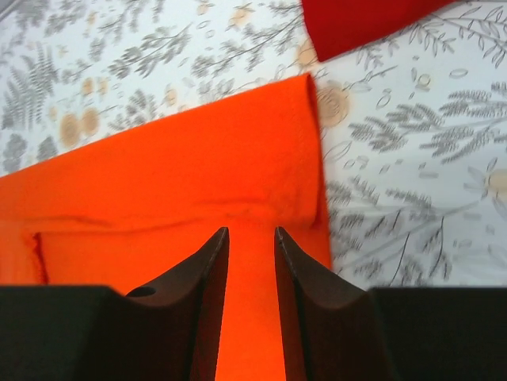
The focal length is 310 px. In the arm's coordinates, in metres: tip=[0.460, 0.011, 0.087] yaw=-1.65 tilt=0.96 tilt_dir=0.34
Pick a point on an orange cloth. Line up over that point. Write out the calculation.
Orange cloth: at (116, 209)
Going straight down, the gripper lands at: (305, 220)
Offset right in the picture: about -0.198 m
Offset up in the picture: about -0.001 m
Picture right, in the arm's axes = (cos(yaw), sin(yaw)) = (cos(-1.65), sin(-1.65)) = (-0.079, -0.997)
Picture up, in the arm's axes = (-sin(yaw), cos(yaw)) = (0.997, -0.079)
Move = offset right * picture right + offset up * picture up = -0.198 * (-0.079, -0.997) + (-0.001) * (0.997, -0.079) = (0.015, 0.197) m
Target = tip + move = (0.460, 0.011) + (0.015, 0.197) = (0.475, 0.208) m
Length of the move = sqrt(0.015^2 + 0.197^2) = 0.198 m
Lined up before moving (within 0.02 m)? 0.198 >= 0.02, so no
